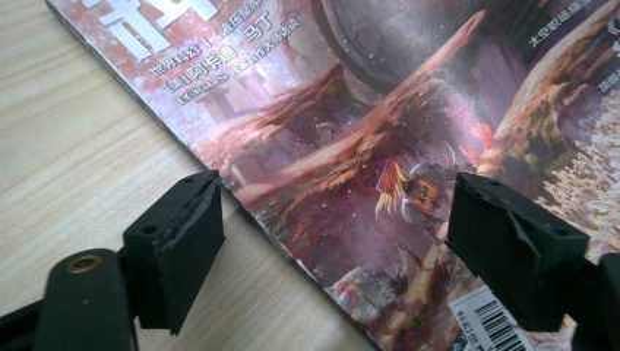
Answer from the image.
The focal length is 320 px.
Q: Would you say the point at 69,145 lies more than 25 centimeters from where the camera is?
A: no
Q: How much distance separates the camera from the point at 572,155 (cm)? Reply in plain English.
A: Estimated at 11.0 centimeters.
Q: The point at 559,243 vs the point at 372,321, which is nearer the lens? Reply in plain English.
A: Closer: the point at 559,243
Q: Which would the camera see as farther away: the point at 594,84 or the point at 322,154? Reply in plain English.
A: The point at 594,84 is farther.
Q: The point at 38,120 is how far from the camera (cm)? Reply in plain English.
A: Close to 11.1 centimeters.
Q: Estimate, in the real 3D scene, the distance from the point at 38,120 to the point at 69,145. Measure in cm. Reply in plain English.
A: I get 1.6 centimeters.
